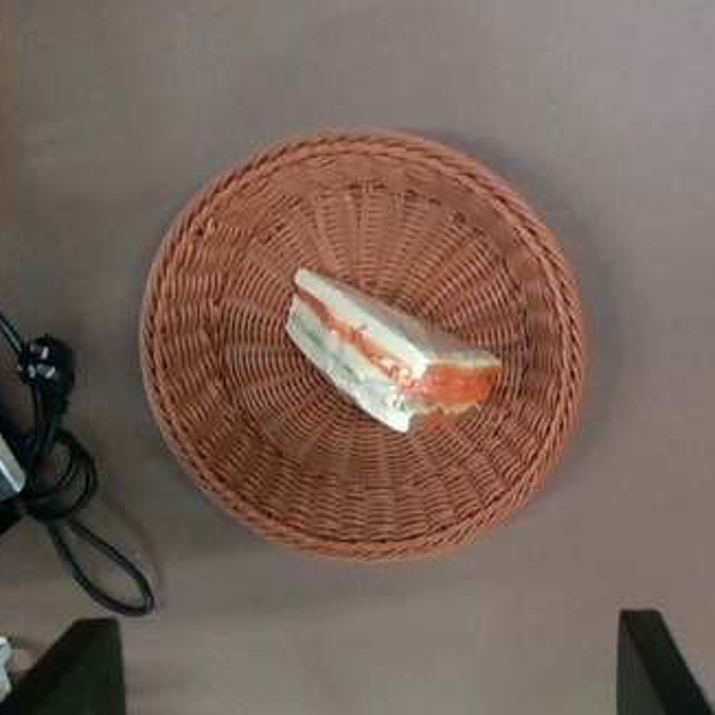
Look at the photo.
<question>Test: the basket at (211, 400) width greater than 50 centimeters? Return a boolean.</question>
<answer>False</answer>
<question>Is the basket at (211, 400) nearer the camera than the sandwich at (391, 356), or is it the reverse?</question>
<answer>The sandwich.</answer>
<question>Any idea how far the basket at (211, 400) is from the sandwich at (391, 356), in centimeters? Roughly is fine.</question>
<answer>17 centimeters.</answer>
